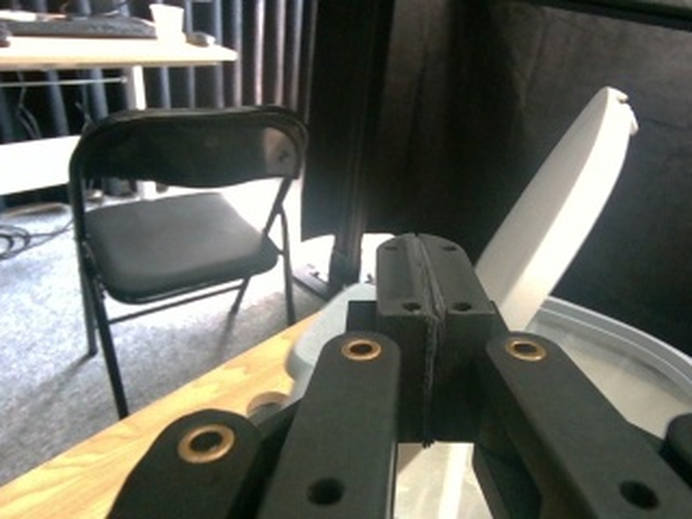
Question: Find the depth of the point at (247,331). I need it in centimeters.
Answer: 142.6 cm

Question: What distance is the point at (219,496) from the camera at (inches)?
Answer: 2.0 in

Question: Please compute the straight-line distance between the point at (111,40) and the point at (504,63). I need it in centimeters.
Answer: 107.8 cm

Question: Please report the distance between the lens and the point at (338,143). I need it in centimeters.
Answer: 142.1 cm

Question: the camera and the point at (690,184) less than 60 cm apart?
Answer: no

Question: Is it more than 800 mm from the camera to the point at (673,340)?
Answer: yes

